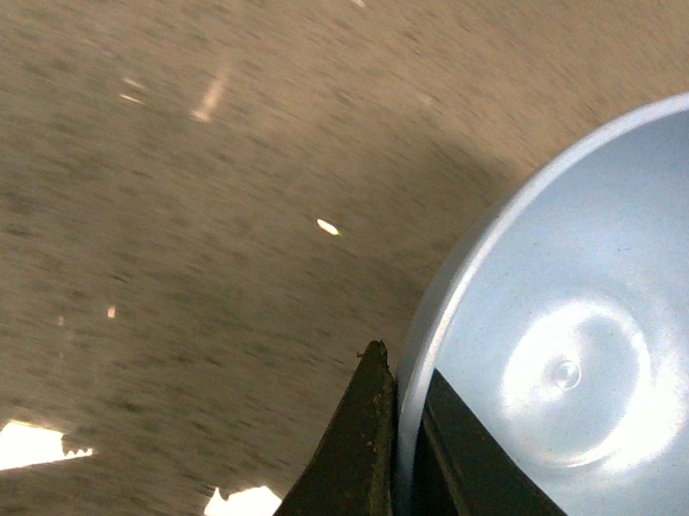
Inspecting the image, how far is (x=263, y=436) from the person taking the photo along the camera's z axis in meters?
0.138

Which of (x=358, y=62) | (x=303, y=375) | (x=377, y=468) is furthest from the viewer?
(x=358, y=62)

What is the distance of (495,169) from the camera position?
200 mm

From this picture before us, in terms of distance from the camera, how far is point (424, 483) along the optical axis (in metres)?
0.071

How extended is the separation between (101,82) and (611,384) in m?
0.176

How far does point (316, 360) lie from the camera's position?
0.150 m

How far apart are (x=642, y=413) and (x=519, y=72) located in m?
0.154

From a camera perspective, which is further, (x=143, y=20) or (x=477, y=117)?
(x=477, y=117)

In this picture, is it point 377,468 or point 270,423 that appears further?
point 270,423

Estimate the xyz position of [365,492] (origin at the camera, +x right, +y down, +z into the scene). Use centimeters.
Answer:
(0.3, 3.1, 6.0)

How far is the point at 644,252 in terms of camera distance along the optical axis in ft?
0.432

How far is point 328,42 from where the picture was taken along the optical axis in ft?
0.580

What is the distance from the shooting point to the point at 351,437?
70mm

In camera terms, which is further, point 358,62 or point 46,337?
point 358,62

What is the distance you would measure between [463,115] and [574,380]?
4.53 inches

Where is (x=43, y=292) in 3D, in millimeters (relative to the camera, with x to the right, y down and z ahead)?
(-79, 9, 122)

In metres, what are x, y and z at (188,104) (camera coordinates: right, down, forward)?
(-0.049, -0.048, 0.149)

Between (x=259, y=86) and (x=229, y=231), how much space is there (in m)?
0.052

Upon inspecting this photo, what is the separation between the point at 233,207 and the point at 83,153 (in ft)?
0.145

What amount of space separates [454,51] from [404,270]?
0.101 metres

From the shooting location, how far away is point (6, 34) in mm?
131

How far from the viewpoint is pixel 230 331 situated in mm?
141

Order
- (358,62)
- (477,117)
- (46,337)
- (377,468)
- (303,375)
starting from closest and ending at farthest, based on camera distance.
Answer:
(377,468), (46,337), (303,375), (358,62), (477,117)
